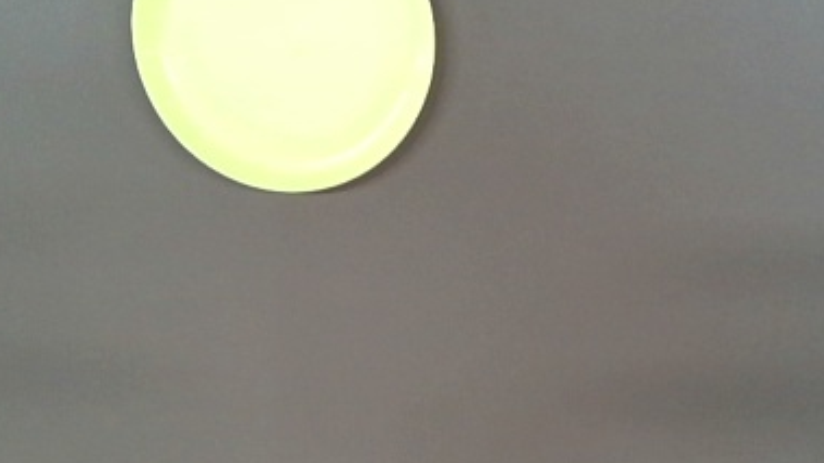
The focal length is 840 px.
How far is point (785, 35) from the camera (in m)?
0.531
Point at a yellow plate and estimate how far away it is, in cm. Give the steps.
Pixel: (281, 18)
Opposite edges: (133, 32), (433, 32)
Size in the image = 433 − 133 = 300 px
Physical size ≈ 18.5 cm
Distance = focal length × physical size ÷ size in the image = 840 × 18.5 ÷ 300 = 51.8 cm
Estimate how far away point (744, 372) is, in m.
0.611
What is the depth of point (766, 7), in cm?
52.6
